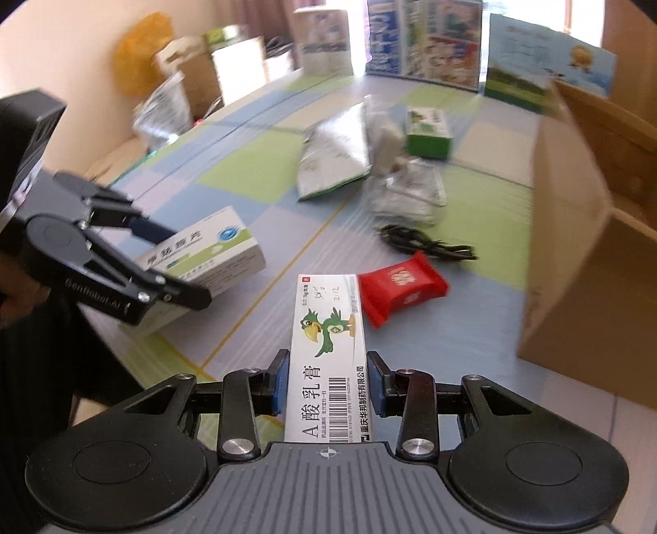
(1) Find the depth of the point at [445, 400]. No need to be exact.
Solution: approximately 8 cm
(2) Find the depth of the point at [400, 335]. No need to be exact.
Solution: approximately 20 cm
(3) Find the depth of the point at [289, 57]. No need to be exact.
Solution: approximately 125 cm
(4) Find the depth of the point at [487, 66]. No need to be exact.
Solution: approximately 43 cm
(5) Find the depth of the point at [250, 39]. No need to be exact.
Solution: approximately 100 cm
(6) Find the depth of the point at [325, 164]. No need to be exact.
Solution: approximately 28 cm
